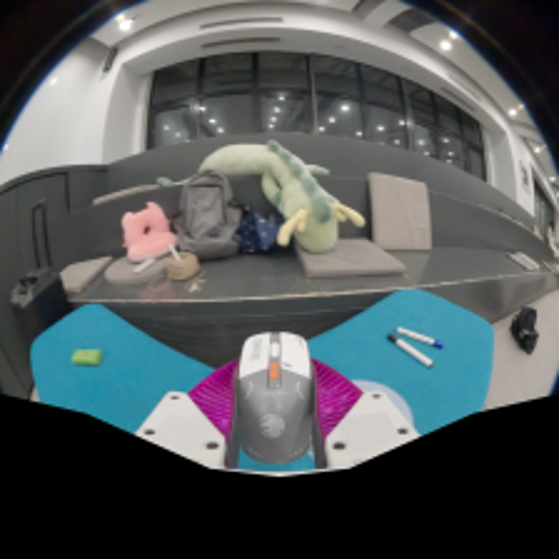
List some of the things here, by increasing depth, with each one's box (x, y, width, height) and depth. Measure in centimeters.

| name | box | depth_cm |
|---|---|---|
| beige seat cushion | [105, 257, 62, 30] | 82.5 |
| green dragon plush toy | [200, 140, 164, 112] | 87.3 |
| beige seat cushion | [294, 240, 110, 40] | 93.3 |
| gray backpack | [172, 170, 70, 90] | 98.4 |
| pink plush pillow | [122, 202, 55, 60] | 102.2 |
| beige seat cushion | [369, 172, 63, 78] | 112.5 |

